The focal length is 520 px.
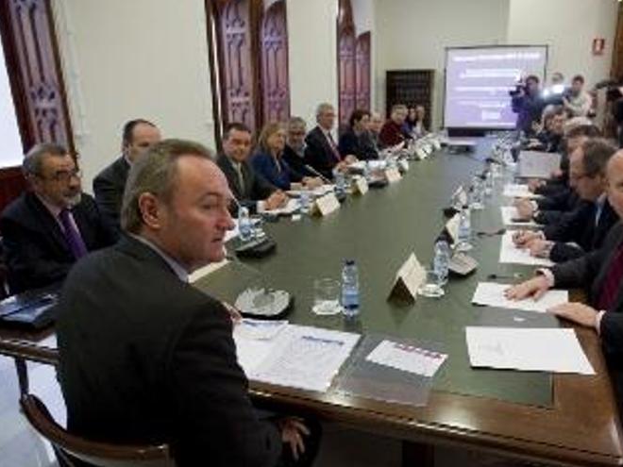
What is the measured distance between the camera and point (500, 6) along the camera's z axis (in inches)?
387

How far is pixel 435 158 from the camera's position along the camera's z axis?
522 centimetres

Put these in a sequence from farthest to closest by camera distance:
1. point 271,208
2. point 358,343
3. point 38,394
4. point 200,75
point 200,75 > point 271,208 > point 38,394 > point 358,343

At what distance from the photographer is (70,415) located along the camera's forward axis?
101 cm

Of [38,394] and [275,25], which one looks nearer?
[38,394]

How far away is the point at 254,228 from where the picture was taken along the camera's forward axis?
2.50m

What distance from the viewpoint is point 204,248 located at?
1.09m

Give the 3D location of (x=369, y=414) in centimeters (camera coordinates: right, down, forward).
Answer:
(12, 37, 107)

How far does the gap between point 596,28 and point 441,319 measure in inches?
345

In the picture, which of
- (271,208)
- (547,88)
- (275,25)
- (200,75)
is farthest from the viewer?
(547,88)

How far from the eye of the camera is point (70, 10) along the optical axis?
140 inches

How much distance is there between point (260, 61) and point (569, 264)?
504 cm

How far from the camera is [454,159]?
5007 millimetres

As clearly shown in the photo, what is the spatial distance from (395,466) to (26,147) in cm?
326

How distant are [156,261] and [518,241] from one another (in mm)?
1629

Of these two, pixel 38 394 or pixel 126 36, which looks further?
pixel 126 36

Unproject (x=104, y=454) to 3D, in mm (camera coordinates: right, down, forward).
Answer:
(-324, 347, 839)

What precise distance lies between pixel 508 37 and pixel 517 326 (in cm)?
869

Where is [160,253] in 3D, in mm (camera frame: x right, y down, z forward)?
(-298, 39, 1056)

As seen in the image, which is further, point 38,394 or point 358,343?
point 38,394

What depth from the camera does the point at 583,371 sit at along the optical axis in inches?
46.6

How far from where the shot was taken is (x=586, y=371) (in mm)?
1183

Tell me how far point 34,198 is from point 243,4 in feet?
14.3
